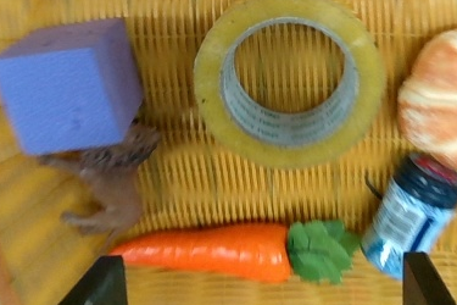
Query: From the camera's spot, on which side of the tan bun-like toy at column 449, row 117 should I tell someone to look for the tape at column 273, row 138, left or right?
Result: left
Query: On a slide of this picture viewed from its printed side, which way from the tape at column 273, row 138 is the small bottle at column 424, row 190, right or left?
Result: right
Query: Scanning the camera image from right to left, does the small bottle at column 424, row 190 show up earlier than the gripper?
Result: yes
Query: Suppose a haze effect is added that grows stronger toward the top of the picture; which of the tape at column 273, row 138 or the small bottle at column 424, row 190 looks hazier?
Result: the tape
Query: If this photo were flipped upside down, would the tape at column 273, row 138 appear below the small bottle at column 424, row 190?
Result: yes
